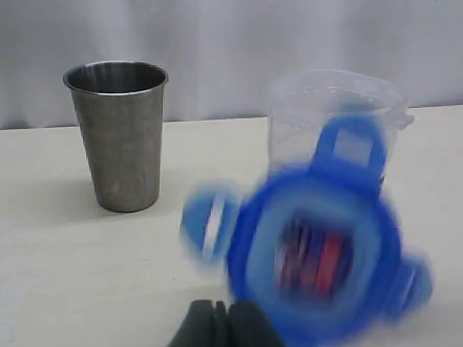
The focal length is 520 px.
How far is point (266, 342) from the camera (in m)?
0.093
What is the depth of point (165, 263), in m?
0.442
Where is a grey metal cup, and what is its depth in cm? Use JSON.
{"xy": [119, 95], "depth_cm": 42.6}
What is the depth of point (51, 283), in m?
0.416
